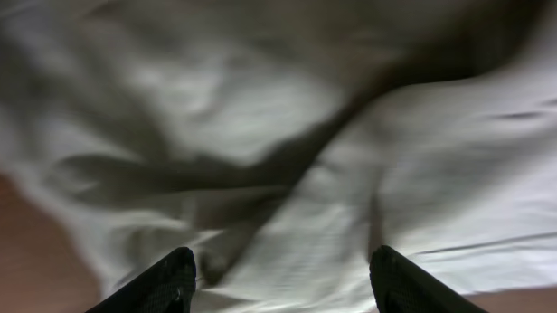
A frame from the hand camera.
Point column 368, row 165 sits 107 mm from the camera.
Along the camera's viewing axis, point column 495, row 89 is 89 mm out.
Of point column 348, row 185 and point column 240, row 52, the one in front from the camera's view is point column 240, row 52.
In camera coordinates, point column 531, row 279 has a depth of 143 mm.
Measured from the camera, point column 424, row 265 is 139 mm away.
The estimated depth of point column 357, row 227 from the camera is 124 mm.
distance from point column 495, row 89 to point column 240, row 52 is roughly 80 mm
